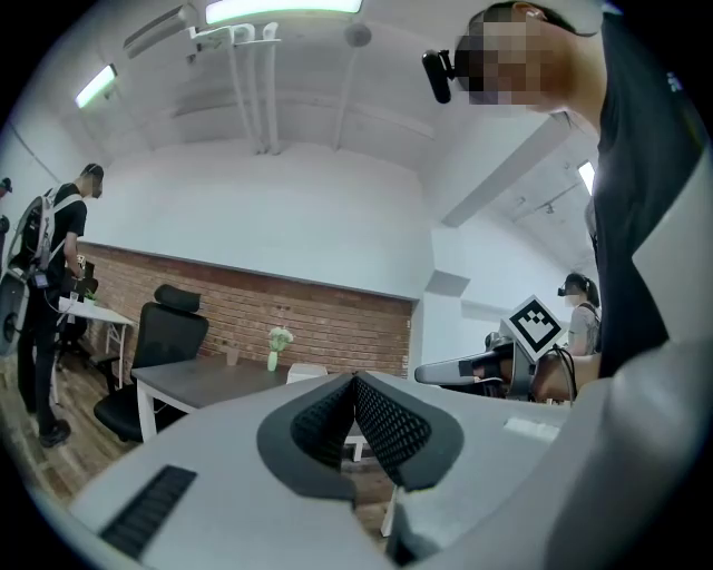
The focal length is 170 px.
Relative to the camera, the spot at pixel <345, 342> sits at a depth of 132 cm.
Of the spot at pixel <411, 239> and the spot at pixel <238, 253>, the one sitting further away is the spot at pixel <411, 239>.
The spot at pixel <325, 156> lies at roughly 163 cm from the camera.
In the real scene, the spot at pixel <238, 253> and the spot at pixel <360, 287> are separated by 101 cm, point to point.
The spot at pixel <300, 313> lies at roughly 130 cm from the camera.
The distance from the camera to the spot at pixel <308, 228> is 135 cm.
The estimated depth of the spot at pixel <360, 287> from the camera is 132 cm.
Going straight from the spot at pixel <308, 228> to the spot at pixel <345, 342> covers 99 cm.
